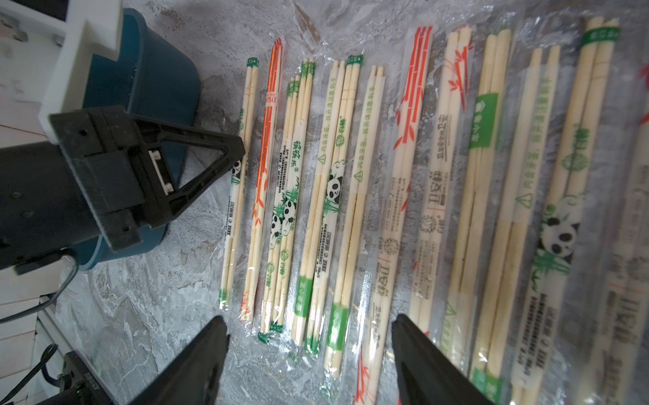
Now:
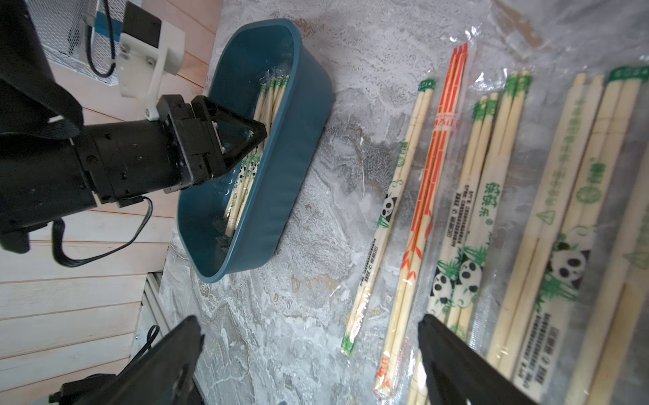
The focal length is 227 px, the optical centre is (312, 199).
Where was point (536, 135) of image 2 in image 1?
[320, 105]
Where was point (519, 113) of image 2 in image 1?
[310, 90]
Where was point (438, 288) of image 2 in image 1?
[273, 226]
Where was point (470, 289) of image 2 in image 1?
[288, 220]
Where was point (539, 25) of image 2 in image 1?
[318, 26]
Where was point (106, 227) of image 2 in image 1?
out of view
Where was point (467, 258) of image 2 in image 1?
[287, 199]
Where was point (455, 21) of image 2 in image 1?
[276, 20]
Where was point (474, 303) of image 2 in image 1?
[292, 230]
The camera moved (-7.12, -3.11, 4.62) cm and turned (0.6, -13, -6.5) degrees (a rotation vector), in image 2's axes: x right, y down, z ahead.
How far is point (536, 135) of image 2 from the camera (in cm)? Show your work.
In image 1: (320, 105)
Lens distortion: small
Corrected for the turn = (320, 105) rotated by (-0.6, 13, 6.5) degrees = (384, 109)
Shift in x = 384 - 536 = -152 px
Pixels from centre = 384 - 312 = 72 px
Depth = (focal length · move right - pixels from centre · move ahead) / shift = (227 · (-7.12) - 72 · 4.62) / (-152) = (-1616.24 - 332.64) / (-152) = -1948.88 / (-152) = 12.8 cm
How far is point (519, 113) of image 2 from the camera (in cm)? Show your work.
In image 1: (310, 90)
Lens distortion: small, but non-square pixels can throw off triangulation
Estimated depth ≈ 13.1 cm
